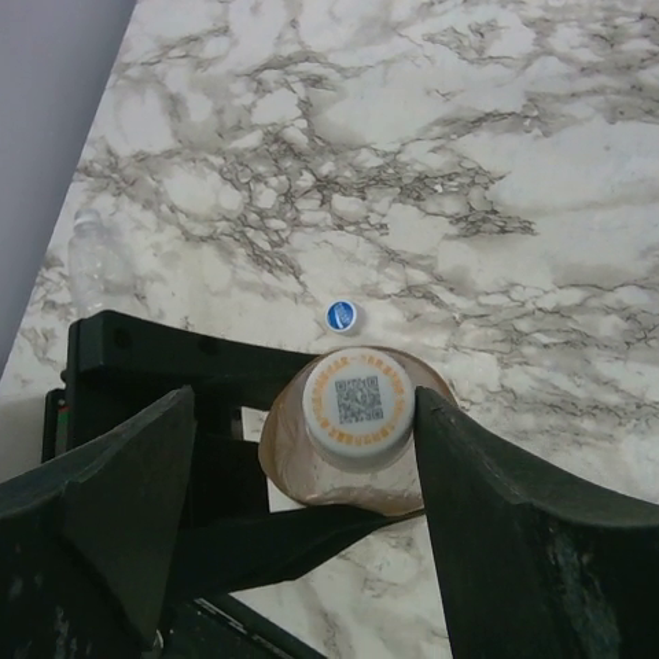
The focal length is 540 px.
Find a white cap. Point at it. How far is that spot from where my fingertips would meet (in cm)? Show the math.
Where the fingertips would meet: at (300, 404), depth ~ 14.9 cm
White cap: at (359, 398), depth ~ 13.8 cm
Ahead = object depth - fingertip depth = 13.8 - 14.9 = -1.1 cm
Right of the fingertips ~ 1.5 cm
Down from the fingertips ~ -0.3 cm
Total distance = sqrt(ahead**2 + right**2 + down**2) = sqrt((-1.1)**2 + 1.5**2 + (-0.3)**2) = 1.9 cm
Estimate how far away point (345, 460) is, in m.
0.140
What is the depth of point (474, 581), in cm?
8.8
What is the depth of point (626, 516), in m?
0.062
